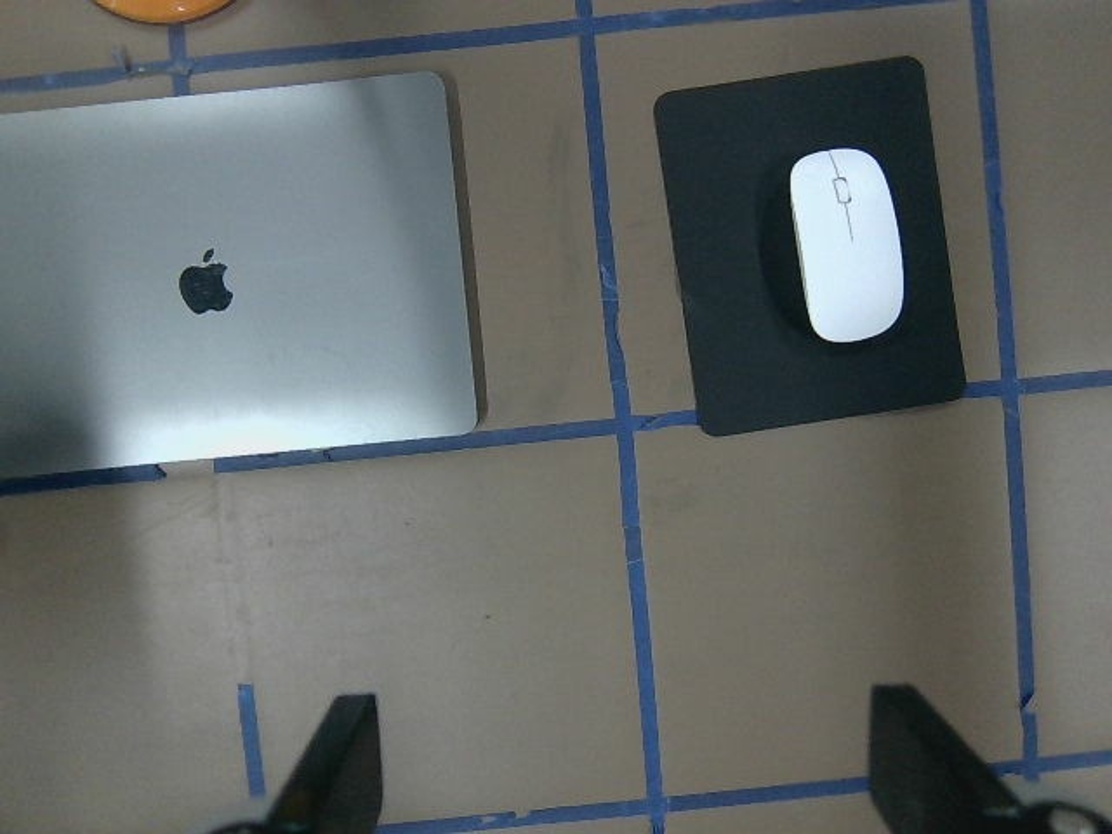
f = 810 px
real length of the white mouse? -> Looks like 4.3 inches.
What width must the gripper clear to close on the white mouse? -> 2.3 inches
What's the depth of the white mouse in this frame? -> It's roughly 17.9 inches from the lens.
